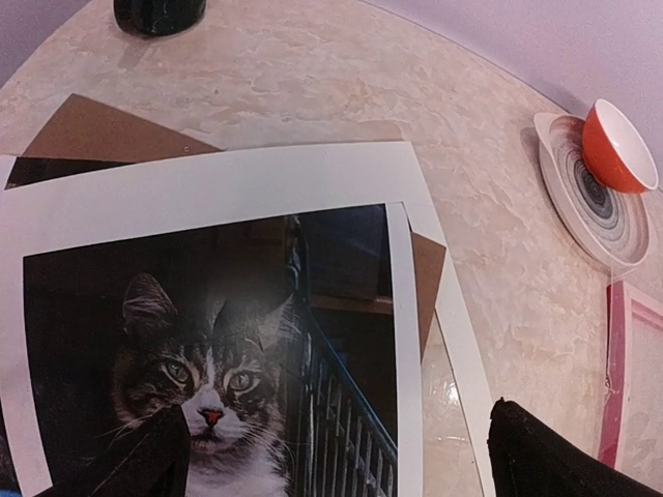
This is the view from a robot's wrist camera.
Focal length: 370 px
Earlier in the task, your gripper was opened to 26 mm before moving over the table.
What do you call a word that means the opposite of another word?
An antonym

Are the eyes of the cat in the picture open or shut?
Open

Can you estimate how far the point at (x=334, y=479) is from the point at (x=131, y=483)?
14.1 centimetres.

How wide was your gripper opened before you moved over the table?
My gripper was opened to 26 mm.

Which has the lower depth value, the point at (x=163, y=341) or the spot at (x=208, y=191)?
The point at (x=163, y=341).

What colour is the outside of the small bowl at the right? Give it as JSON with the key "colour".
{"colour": "orange"}

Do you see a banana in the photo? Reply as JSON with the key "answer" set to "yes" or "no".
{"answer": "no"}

